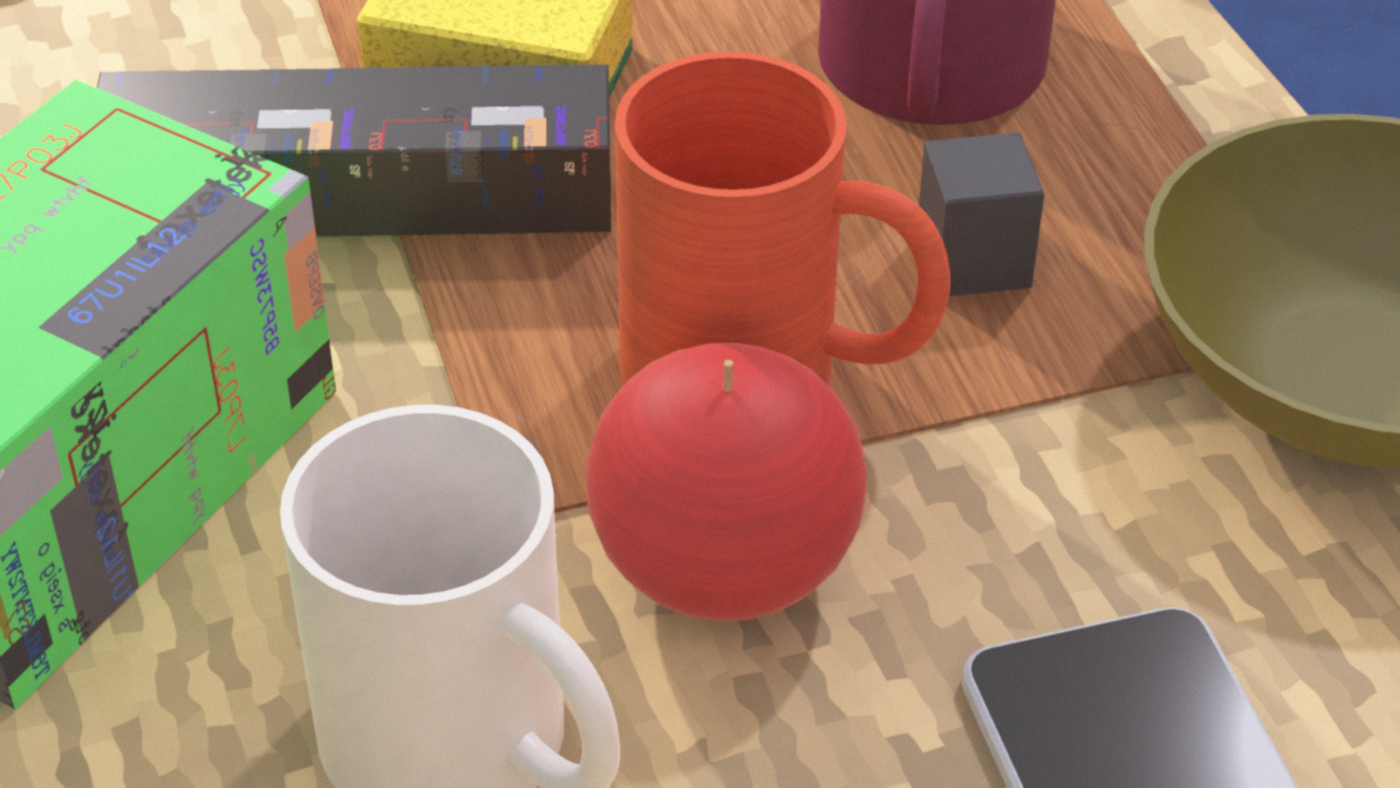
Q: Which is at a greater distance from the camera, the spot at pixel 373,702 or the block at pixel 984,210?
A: block at pixel 984,210
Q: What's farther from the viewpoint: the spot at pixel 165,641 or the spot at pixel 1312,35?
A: spot at pixel 1312,35
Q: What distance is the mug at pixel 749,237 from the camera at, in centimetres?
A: 74
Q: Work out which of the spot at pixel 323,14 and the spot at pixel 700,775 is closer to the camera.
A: spot at pixel 700,775
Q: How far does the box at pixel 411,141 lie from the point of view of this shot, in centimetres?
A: 85
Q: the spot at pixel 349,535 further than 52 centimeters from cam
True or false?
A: True
